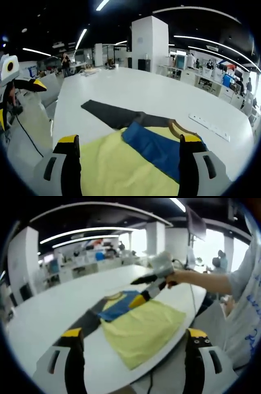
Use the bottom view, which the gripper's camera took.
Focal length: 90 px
Report the depth difference of the point at (103, 238) with respect to the point at (165, 350). Answer in a sentence.
Along the optical axis, the point at (103, 238) is offset behind the point at (165, 350) by 523.2 cm.
How far off is the yellow shirt at (142, 330) from whoever took this picture? Answer in a sentence.
Relative to the camera, the yellow shirt at (142, 330) sits at a depth of 33.3 cm.
depth from camera for the point at (163, 292)
Answer in a sentence.
Relative to the camera, the point at (163, 292) sits at a depth of 60.5 cm.
what is distance of the point at (73, 321) to the camera
Answer in a sentence.
The range from the camera to the point at (73, 321) is 35.9 cm.
I want to know how far the point at (62, 285) is from the camera. Answer in a sentence.
The distance from the camera to the point at (62, 285) is 76.8 cm.
